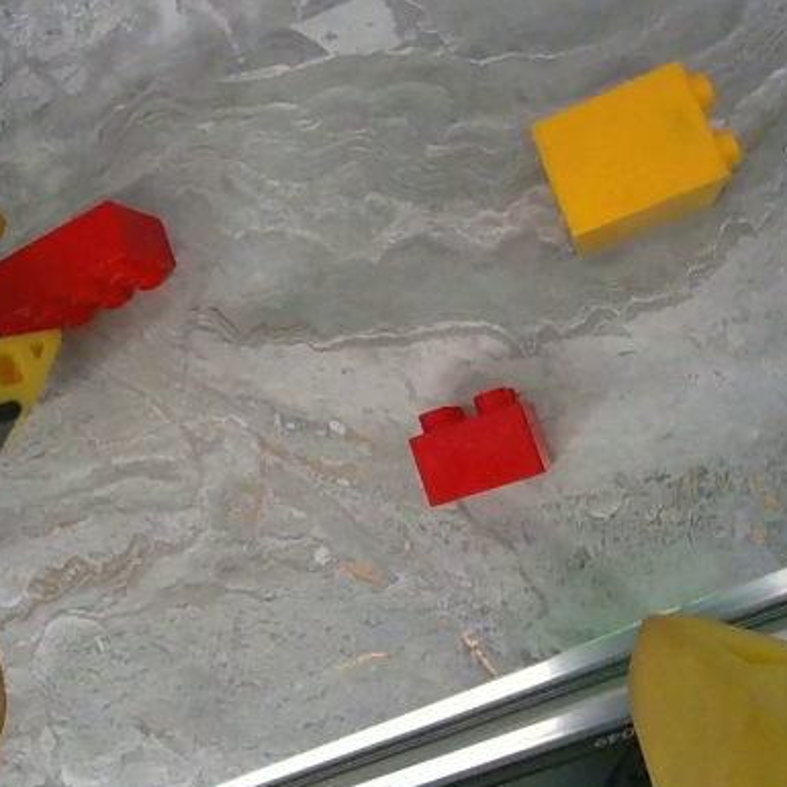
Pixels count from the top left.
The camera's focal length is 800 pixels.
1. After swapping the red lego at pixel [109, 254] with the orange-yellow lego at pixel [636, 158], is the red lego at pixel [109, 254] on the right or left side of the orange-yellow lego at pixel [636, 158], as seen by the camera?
right
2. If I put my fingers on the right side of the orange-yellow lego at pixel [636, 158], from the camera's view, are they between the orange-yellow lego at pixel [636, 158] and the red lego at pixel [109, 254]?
no
